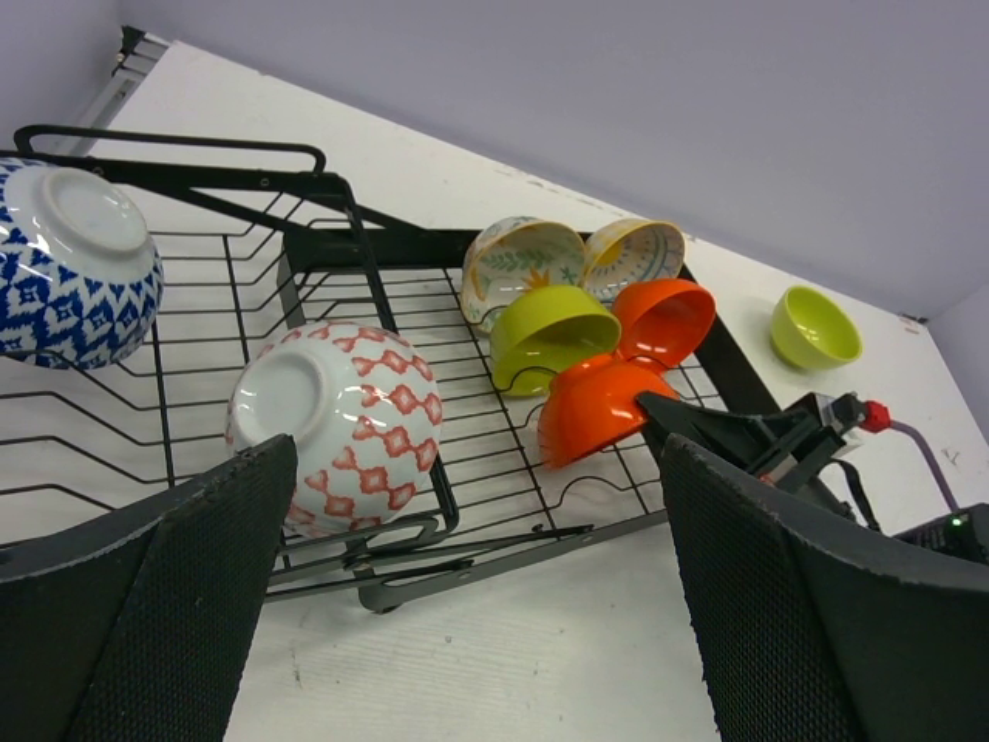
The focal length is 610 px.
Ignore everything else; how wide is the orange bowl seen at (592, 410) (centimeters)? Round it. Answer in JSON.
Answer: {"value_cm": 9}
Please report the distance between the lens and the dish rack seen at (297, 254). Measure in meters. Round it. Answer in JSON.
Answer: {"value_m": 0.45}
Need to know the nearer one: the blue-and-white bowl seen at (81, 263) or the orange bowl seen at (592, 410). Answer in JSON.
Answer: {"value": "blue-and-white bowl"}
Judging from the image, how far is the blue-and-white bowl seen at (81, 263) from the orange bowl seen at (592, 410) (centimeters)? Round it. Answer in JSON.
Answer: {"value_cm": 29}
